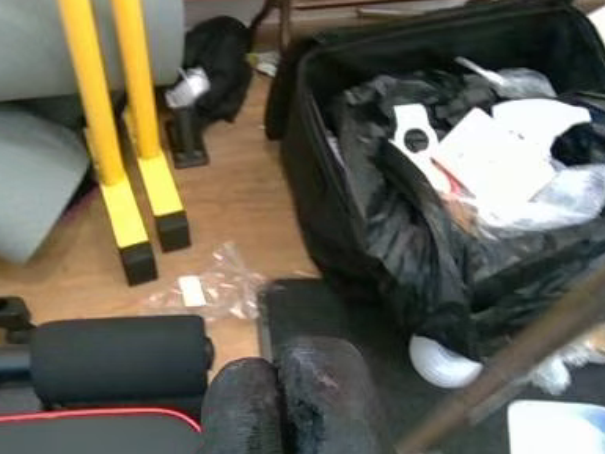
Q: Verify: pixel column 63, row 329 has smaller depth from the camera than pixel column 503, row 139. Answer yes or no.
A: Yes
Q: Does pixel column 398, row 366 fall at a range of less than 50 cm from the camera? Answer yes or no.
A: No
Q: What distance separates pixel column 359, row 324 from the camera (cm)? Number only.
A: 92.4
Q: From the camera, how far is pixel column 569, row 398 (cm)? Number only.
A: 89.4
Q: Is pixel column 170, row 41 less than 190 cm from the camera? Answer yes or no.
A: Yes
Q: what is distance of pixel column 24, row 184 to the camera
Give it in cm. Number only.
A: 86.3
